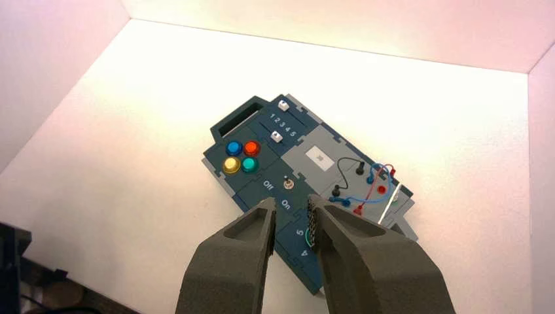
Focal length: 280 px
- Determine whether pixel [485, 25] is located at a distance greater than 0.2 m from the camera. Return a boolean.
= true
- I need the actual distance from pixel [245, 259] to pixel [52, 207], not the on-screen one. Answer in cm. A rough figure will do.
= 73
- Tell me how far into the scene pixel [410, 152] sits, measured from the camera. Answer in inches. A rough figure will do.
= 22
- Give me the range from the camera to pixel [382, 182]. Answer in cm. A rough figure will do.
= 45
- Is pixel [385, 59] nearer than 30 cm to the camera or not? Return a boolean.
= false
